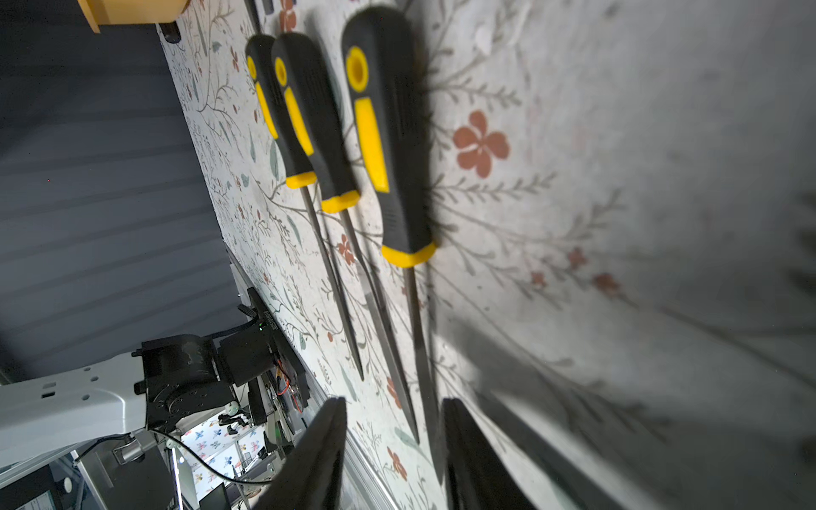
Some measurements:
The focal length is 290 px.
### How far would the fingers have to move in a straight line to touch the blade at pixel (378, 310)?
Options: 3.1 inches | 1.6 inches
1.6 inches

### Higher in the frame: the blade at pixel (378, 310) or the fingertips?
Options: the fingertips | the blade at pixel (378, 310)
the blade at pixel (378, 310)

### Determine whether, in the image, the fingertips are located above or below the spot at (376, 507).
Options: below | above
above

